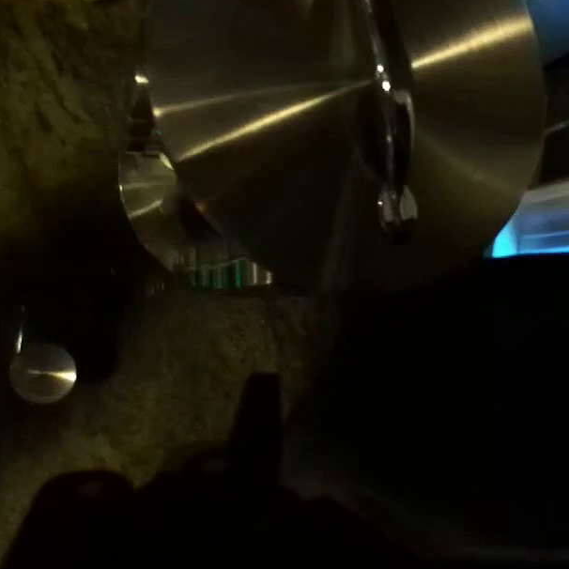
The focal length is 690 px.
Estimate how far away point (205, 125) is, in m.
0.28
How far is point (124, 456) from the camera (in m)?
0.60
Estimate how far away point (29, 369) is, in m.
0.49
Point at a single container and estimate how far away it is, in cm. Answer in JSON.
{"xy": [43, 372], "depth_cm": 49.0}
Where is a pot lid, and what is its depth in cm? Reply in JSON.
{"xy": [290, 148], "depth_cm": 29.0}
